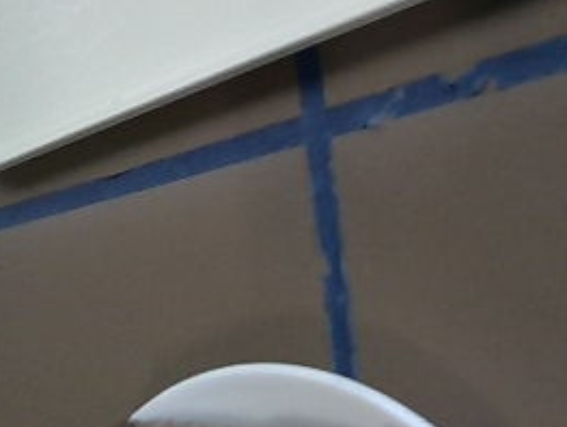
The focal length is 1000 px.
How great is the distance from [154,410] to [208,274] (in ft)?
0.179

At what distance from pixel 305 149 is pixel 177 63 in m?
0.067

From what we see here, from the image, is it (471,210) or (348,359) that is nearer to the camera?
(471,210)

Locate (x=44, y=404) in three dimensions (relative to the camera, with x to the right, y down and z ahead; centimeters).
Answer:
(-9.5, 7.6, 40.3)

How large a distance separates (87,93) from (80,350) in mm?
101

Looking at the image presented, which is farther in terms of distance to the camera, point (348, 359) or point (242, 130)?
point (242, 130)

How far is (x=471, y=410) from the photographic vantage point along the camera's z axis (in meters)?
0.288

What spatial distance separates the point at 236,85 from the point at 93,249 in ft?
0.302

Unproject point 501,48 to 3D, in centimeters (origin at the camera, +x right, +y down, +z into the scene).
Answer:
(6.3, -4.8, 28.7)

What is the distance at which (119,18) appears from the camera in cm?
38.6

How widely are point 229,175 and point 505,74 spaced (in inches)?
4.21

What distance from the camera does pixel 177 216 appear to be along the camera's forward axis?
363 millimetres

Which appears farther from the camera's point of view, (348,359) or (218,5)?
(218,5)

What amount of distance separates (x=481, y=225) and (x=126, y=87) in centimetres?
15.8

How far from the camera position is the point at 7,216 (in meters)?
0.426

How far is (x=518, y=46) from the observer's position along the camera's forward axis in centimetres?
28.3

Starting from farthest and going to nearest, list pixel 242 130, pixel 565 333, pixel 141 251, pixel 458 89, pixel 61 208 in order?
pixel 61 208 → pixel 141 251 → pixel 242 130 → pixel 458 89 → pixel 565 333

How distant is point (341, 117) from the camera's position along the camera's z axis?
320mm

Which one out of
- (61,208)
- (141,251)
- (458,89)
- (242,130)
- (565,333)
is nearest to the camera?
(565,333)

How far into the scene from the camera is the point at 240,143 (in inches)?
13.63

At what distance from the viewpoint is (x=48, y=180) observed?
411 millimetres

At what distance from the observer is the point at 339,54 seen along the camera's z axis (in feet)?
1.056

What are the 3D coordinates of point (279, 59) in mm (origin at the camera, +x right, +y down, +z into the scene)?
(-1, -53, 338)
